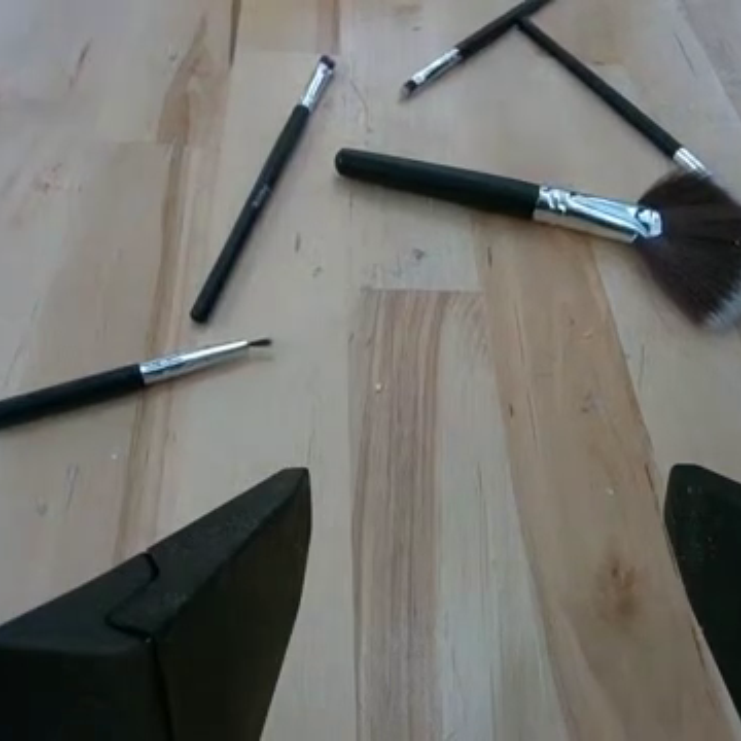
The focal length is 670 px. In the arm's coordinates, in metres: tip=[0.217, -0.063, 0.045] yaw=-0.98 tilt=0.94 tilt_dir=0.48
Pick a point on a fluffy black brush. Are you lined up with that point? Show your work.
Fluffy black brush: at (692, 227)
Going straight down, the gripper lands at: (437, 593)
Error right in the picture ≈ 0.087 m
Error up in the picture ≈ 0.123 m
Picture right, in the arm's axes = (cos(yaw), sin(yaw)) = (cos(-0.98), sin(-0.98)) = (0.557, -0.830)
Picture up, in the arm's axes = (-sin(yaw), cos(yaw)) = (0.830, 0.557)
Move = error right × picture right + error up × picture up = 0.087 × (0.557, -0.830) + 0.123 × (0.830, 0.557) = (0.151, -0.004) m
New position = tip + move = (0.217, -0.063) + (0.151, -0.004) = (0.368, -0.067) m
Length of the move = √(0.151² + (-0.004)²) = 0.151 m
Lined up (within 0.02 m)? 0.151 ≥ 0.02, so no
